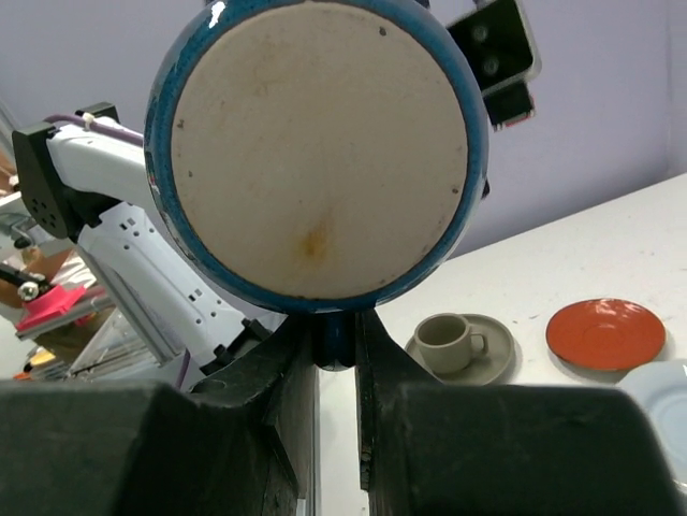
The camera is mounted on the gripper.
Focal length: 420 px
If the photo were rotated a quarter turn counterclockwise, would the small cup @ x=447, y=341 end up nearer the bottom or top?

Top.

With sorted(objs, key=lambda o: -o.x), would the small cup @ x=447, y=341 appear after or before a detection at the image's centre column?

Before.

